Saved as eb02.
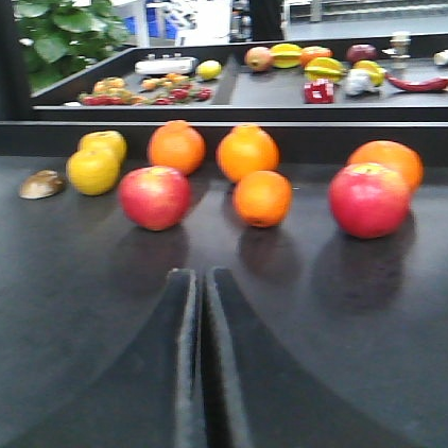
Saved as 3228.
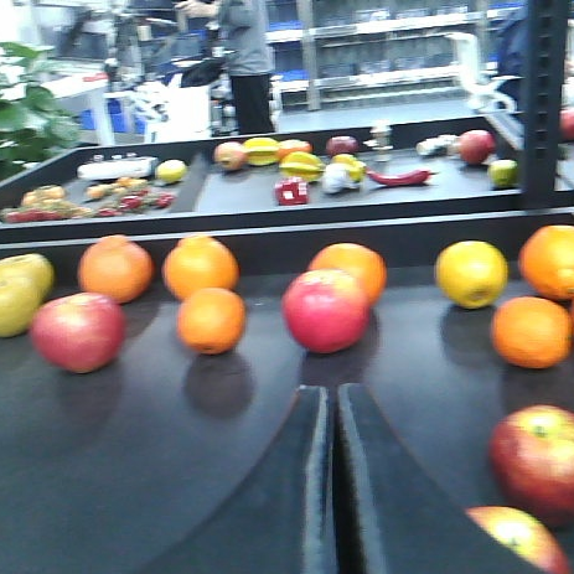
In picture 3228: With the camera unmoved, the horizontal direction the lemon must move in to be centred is left.
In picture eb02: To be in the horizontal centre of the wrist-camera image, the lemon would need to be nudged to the right.
